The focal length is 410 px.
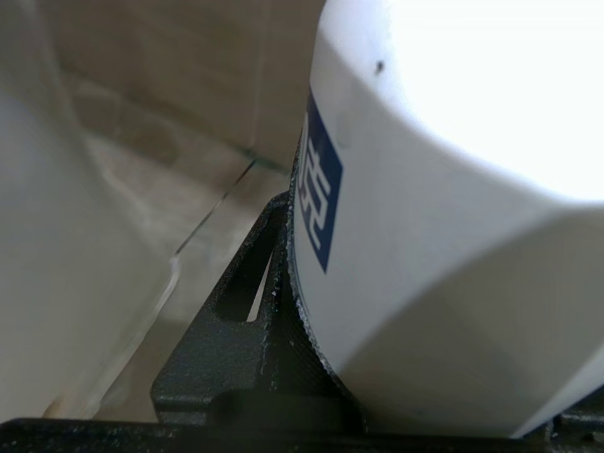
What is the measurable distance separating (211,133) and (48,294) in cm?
29.3

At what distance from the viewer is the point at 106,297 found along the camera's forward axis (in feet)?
0.856

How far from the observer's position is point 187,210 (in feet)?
1.329

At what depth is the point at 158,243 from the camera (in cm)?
37.6

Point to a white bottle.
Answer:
[455, 207]

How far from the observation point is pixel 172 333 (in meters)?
0.323

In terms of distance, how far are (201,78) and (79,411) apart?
310mm

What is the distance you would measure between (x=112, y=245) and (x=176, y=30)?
0.792 ft

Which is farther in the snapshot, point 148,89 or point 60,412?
point 148,89

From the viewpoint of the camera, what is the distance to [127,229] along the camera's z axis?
268mm

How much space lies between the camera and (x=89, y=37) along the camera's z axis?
44.7 centimetres

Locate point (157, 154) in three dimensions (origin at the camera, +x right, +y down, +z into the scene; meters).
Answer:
(-0.152, -0.077, 0.447)

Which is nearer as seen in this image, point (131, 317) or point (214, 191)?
point (131, 317)

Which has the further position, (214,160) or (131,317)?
(214,160)

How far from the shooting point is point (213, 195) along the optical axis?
16.67 inches

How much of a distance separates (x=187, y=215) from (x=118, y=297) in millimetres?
139

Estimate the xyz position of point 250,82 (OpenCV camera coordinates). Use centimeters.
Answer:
(-4.9, -14.0, 39.9)

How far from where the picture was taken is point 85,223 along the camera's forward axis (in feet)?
0.737
